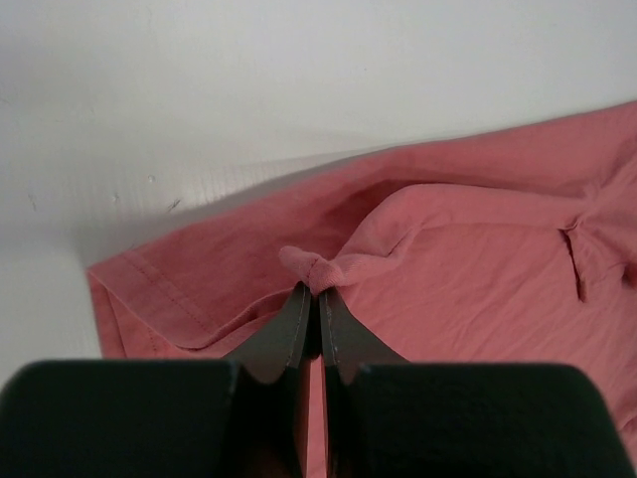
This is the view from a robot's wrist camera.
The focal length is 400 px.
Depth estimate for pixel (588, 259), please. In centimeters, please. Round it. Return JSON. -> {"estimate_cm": 38}
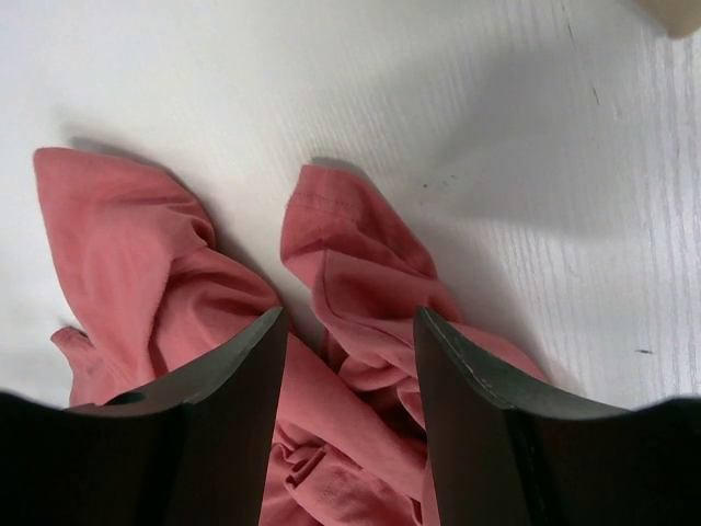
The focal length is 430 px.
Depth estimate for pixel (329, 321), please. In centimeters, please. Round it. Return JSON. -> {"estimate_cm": 18}
